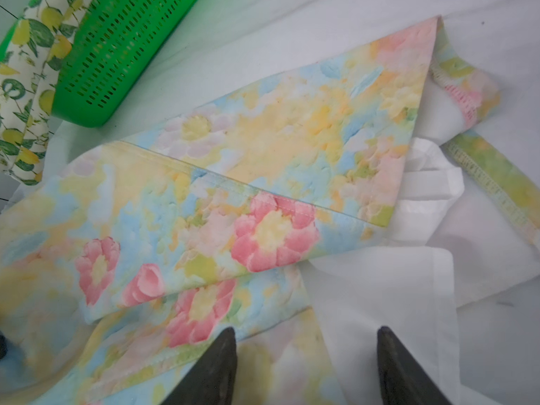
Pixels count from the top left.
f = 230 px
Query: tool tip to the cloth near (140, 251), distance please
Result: 12.2 centimeters
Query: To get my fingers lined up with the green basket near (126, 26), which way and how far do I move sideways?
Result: Left 22.8 centimeters
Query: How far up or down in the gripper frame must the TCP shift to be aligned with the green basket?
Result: Up 14.5 centimeters
